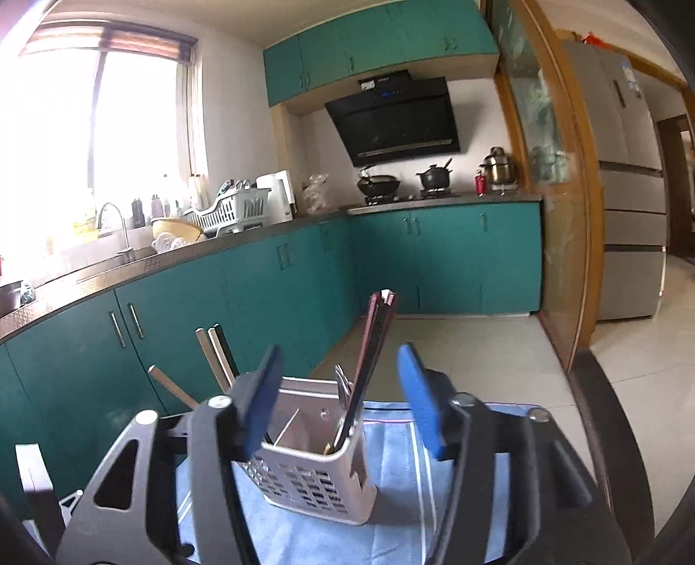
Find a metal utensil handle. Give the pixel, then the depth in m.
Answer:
(343,384), 0.210 m

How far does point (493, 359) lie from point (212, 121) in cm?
213.1

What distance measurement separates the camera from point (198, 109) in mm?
1229

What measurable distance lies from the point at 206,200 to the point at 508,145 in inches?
85.36

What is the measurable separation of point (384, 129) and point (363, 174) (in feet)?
1.421

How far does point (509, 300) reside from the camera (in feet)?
4.916

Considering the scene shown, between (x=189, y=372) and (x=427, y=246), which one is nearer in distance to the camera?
(x=189, y=372)

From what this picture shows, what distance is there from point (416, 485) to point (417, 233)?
1.519 metres

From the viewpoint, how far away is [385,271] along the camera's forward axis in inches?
69.97

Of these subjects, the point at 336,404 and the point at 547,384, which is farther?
the point at 547,384

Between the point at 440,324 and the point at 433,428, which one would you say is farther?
the point at 440,324

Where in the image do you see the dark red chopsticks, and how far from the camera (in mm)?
(375, 343), 174 mm

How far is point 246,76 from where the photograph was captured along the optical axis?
59.65 inches

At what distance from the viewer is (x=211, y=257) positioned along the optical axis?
801 millimetres

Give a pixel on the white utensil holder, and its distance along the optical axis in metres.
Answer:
(310, 473), 0.181 metres

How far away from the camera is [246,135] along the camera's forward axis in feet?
5.271

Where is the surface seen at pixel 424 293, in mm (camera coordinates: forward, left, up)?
(1717, -528, -72)

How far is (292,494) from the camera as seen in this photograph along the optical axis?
8.46 inches

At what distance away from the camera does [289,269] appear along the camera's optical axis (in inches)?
46.83

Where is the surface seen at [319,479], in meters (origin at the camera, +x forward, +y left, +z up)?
(0.183, 0.021, -0.168)
